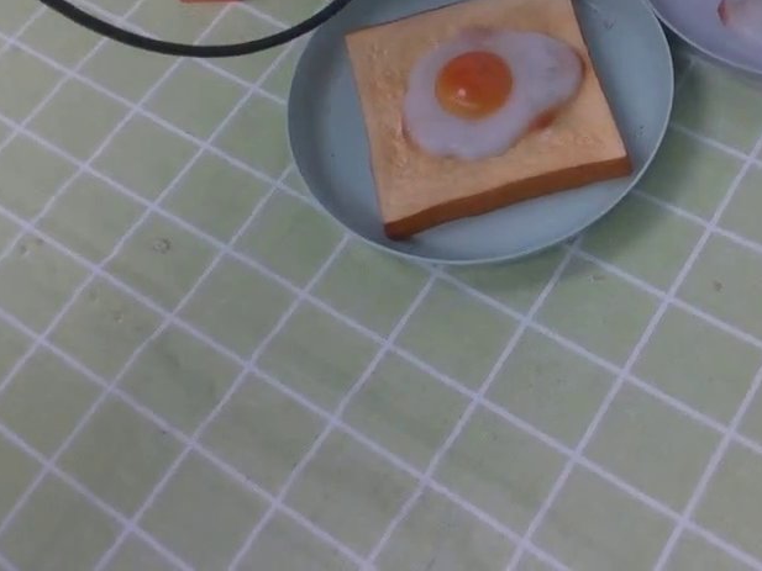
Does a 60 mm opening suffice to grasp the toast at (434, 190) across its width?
No.
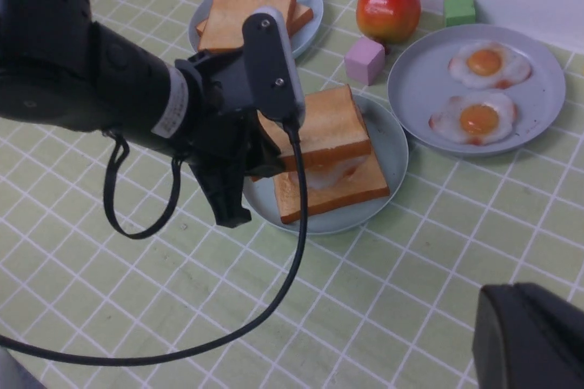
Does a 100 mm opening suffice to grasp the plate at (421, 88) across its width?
No.
